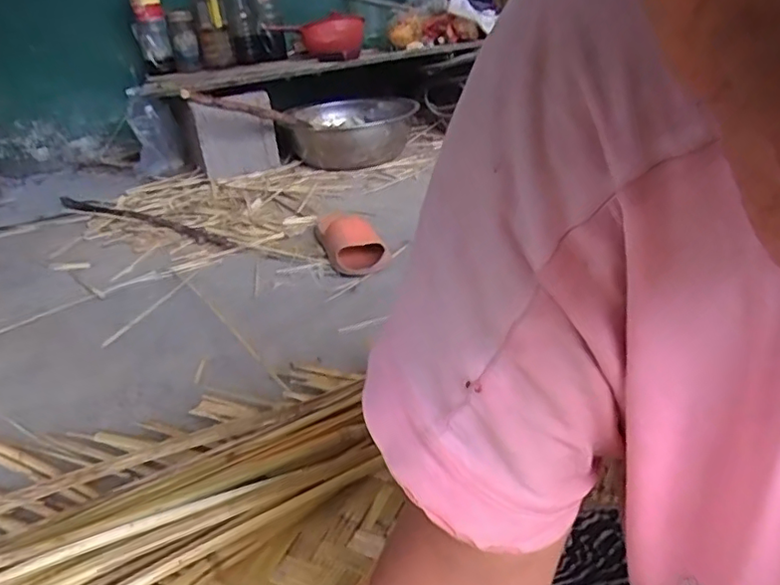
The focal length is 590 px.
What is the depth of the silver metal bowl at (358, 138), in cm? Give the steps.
Edges: (280, 127), (414, 116)
True span ≈ 38.8 cm
Apparent span = √((414 - 280)² + (127 - 116)²) = 134 px
Depth = focal length · true span / apparent span = 590 · 38.8 / 134 = 170.8 cm
